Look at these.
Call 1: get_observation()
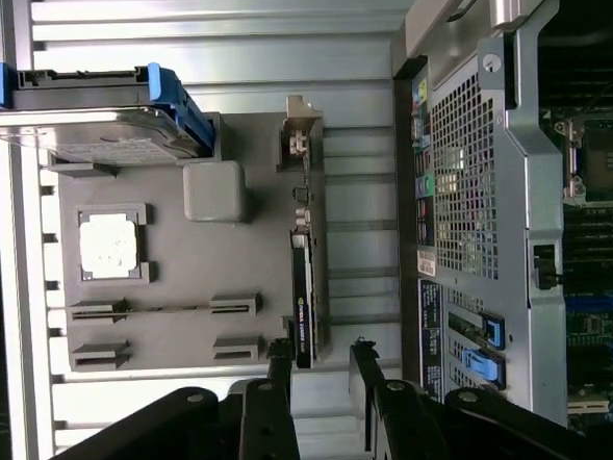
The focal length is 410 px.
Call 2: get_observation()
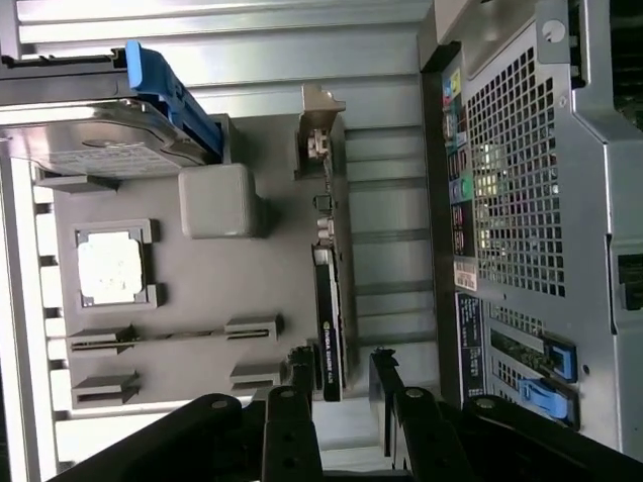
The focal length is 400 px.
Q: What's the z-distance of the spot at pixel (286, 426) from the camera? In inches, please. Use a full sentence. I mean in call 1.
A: From the lens, the spot at pixel (286, 426) is about 3.3 inches away.
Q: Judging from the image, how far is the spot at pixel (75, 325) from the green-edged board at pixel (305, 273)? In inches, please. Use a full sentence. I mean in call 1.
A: The spot at pixel (75, 325) and the green-edged board at pixel (305, 273) are 7.4 inches apart.
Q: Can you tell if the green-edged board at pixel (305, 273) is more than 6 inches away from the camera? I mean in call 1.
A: Yes.
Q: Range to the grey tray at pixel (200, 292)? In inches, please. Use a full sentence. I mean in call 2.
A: Relative to the camera, the grey tray at pixel (200, 292) sits at a depth of 11.7 inches.
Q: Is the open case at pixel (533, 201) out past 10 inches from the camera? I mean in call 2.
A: No.
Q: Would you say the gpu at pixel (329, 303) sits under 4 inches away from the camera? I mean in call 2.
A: No.
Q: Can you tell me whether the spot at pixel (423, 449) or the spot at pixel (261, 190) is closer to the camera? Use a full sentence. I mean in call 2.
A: Measured from the camera, the closer of the spot at pixel (423, 449) and the spot at pixel (261, 190) is the spot at pixel (423, 449).
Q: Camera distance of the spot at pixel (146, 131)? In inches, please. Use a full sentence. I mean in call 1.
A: From where the picture was taken, the spot at pixel (146, 131) is about 8.4 inches away.
